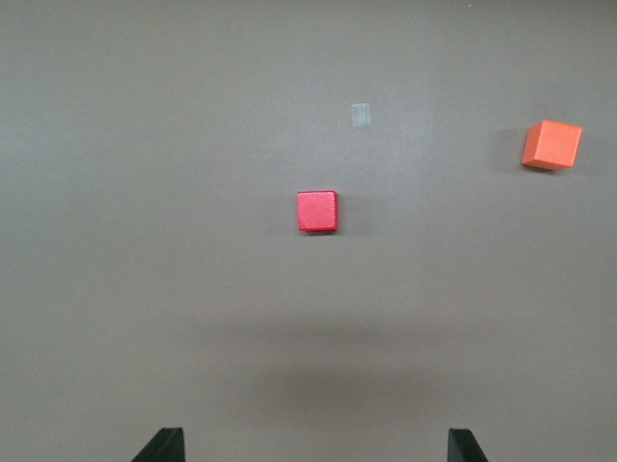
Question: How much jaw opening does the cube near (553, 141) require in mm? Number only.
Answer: 62

